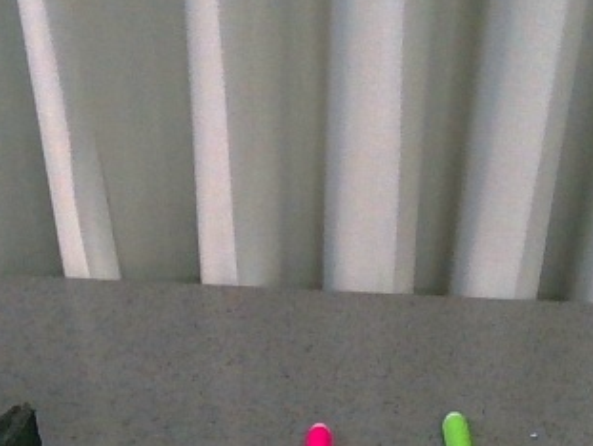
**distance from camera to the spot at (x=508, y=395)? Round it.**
About 53 cm

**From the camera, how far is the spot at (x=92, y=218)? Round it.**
About 65 cm

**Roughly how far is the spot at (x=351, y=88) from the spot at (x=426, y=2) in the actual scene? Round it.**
About 8 cm

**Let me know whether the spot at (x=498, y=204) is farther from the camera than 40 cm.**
Yes

